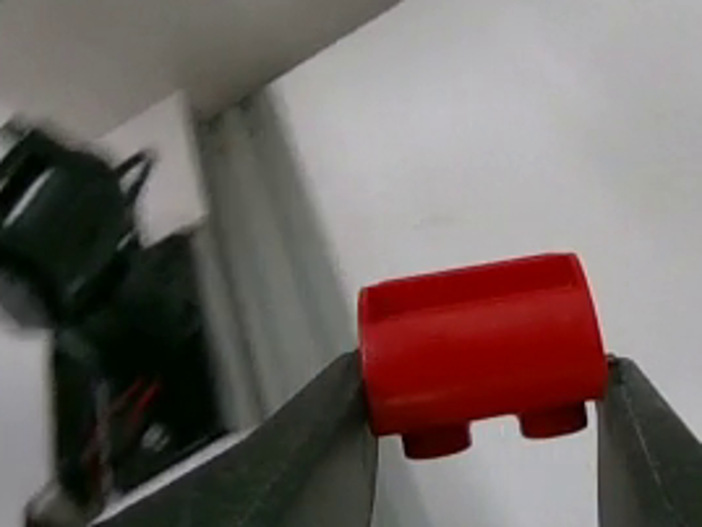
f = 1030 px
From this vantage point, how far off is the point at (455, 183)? Looks like 60.3 cm.
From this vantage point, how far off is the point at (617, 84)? Looks like 58.4 cm.
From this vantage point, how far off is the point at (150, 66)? Looks like 84.7 cm.
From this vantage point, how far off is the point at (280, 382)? Looks like 57.0 cm.
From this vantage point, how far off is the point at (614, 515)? Looks like 11.3 cm.
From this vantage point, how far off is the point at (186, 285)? Looks like 65.6 cm.
